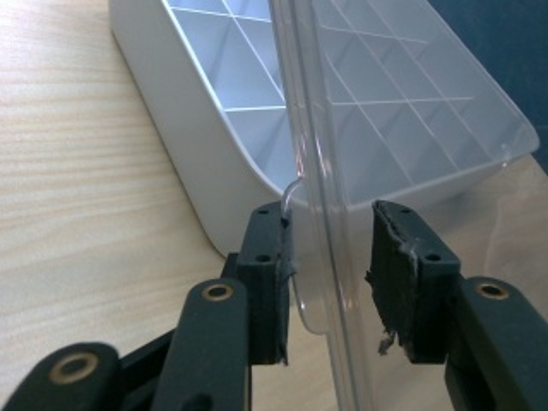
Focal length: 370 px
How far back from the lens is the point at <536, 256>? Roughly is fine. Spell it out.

Twenty-one centimetres

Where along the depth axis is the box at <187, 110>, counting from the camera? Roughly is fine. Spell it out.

Nineteen centimetres

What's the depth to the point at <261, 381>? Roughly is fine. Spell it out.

Nineteen centimetres

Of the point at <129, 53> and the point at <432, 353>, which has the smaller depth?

The point at <432, 353>

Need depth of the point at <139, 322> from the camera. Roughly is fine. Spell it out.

Eighteen centimetres

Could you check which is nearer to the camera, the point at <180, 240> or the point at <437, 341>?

The point at <437, 341>

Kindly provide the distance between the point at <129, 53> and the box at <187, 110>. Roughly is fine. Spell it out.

Nine centimetres

